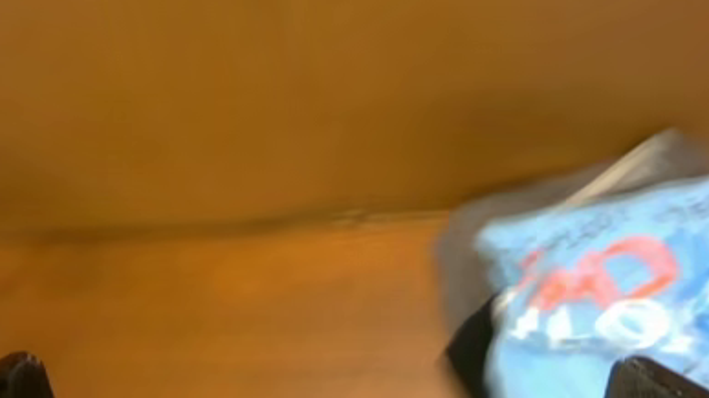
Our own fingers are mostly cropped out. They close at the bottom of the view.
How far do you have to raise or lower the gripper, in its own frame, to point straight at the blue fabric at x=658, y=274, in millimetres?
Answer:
180 mm down
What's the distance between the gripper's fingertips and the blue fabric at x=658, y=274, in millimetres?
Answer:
421 mm
